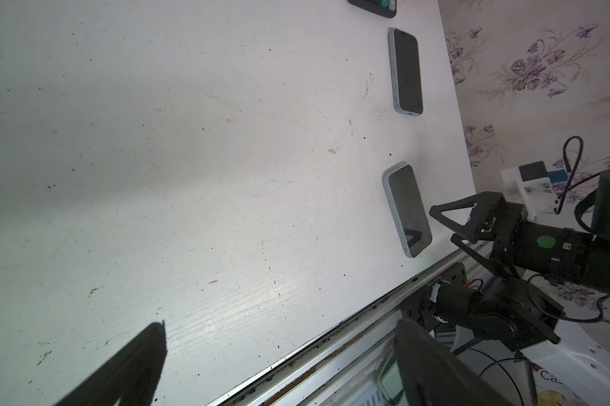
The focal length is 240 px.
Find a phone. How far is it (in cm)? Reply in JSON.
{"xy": [400, 183], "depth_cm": 41.6}
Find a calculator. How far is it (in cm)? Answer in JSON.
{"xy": [376, 6], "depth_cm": 42.0}
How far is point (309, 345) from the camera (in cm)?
32.3
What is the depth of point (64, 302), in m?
0.209
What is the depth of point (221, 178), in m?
0.281
